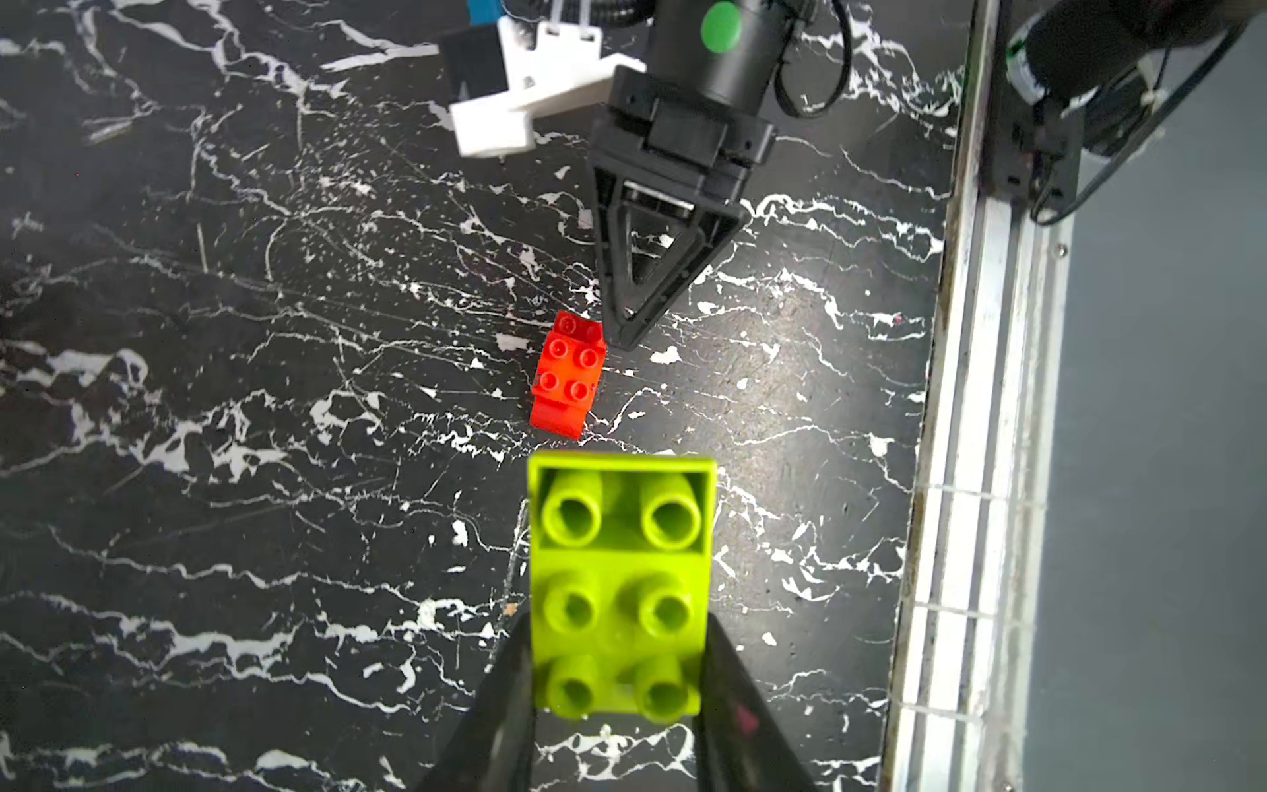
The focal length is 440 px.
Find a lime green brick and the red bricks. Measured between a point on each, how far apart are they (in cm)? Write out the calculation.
Lime green brick: at (619, 583), depth ~ 8.1 cm
Red bricks: at (569, 373), depth ~ 24.1 cm
Difference in the image plane ~ 4.9 cm
Depth difference = 24.1 - 8.1 = 16.0 cm
Total distance = sqrt(difference in the image plane**2 + depth difference**2) = sqrt(4.9**2 + 16.0**2) = 16.7 cm
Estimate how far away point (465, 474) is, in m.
0.271
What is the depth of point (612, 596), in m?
0.081
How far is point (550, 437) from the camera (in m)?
0.278
